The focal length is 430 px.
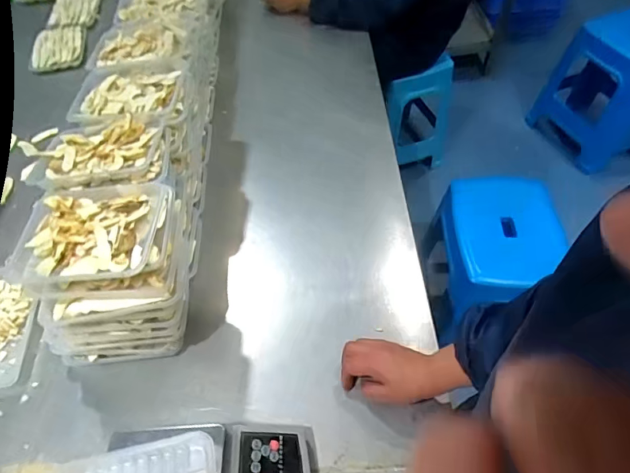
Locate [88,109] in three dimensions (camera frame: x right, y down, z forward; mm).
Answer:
(-367, -206, 697)

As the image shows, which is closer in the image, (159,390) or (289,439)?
(289,439)

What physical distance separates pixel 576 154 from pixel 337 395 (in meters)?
1.638

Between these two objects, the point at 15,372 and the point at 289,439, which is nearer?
the point at 289,439

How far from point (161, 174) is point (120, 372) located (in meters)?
0.311

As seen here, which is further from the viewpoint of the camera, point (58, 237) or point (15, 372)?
point (15, 372)

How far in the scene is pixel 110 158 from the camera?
1.994 feet

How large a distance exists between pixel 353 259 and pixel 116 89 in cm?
49.2

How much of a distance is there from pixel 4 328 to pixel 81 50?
78.9 cm

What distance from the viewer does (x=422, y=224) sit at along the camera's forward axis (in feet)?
5.264

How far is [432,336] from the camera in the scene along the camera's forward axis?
659 millimetres

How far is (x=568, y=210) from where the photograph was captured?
175.4cm

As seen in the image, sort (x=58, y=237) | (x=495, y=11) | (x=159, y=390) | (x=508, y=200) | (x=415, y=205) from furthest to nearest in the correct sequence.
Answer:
(x=495, y=11) → (x=415, y=205) → (x=508, y=200) → (x=159, y=390) → (x=58, y=237)

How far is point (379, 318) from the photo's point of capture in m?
0.682

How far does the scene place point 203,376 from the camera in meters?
0.656

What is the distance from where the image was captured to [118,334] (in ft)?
1.952

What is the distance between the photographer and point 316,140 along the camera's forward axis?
0.919 metres

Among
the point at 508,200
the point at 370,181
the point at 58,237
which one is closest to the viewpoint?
the point at 58,237

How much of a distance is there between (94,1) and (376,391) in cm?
135.5

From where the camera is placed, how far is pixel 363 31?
1.149 m

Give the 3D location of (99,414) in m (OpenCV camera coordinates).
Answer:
(-0.308, 0.254, 0.615)

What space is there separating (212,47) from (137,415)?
84.4 centimetres

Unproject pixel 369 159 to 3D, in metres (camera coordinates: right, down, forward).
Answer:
(0.115, -0.162, 0.904)
